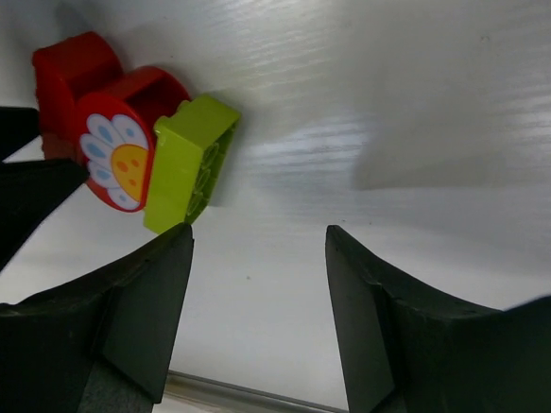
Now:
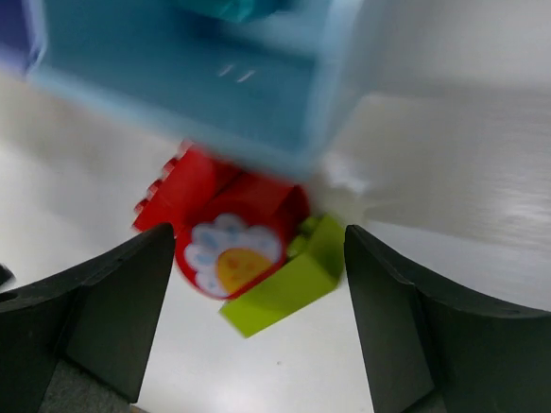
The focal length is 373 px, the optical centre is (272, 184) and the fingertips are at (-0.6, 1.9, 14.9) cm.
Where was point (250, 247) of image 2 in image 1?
[125, 140]
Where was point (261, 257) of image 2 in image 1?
[137, 148]
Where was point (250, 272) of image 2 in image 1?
[138, 169]
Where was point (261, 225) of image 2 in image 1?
[120, 114]
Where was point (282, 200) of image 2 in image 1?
[138, 87]
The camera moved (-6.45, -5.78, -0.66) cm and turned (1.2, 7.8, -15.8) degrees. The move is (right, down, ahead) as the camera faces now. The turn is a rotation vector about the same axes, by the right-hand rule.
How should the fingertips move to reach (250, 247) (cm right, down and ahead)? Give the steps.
In image 1: (125, 140)
Lens distortion: small
With the camera's turn undone = (125, 140) rotated by (-1.2, -7.8, 15.8) degrees = (82, 97)
Shift in x = 82 - 250 = -168 px
Pixels from centre = 82 - 272 = -190 px
Depth = (focal length * move right - pixels from centre * move ahead) / shift = (373 * (-6.45) - (-190) * (-0.66)) / (-168) = (-2405.85 - 125.4) / (-168) = -2531.25 / (-168) = 15.1 cm
Right of the camera = (x - centre x) * depth / focal length = (250 - 272) * 15.1 / 373 = -0.9 cm
Down from the camera = (y - centre y) * depth / focal length = (247 - 184) * 15.1 / 373 = 2.6 cm
From the fingertips = (right, down, depth) - fingertips = (-0.9, 2.6, 15.1) - (-0.6, 1.9, 14.9) = (-0.3, 0.7, 0.2) cm
Between the fingers? yes
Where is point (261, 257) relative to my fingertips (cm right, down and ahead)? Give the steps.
In image 1: (137, 148)
Lens distortion: small
With the camera's turn undone = (137, 148) rotated by (-1.2, -7.8, 15.8) degrees = (92, 109)
Shift in x = 92 - 261 = -169 px
Pixels from centre = 92 - 272 = -180 px
Depth = (focal length * move right - pixels from centre * move ahead) / shift = (373 * (-6.45) - (-180) * (-0.66)) / (-169) = (-2405.85 - 118.8) / (-169) = -2524.65 / (-169) = 14.9 cm
Right of the camera = (x - centre x) * depth / focal length = (261 - 272) * 14.9 / 373 = -0.4 cm
Down from the camera = (y - centre y) * depth / focal length = (257 - 184) * 14.9 / 373 = 2.9 cm
From the fingertips = (right, down, depth) - fingertips = (-0.4, 2.9, 14.9) - (-0.6, 1.9, 14.9) = (0.2, 1.0, 0.0) cm
Between the fingers? yes
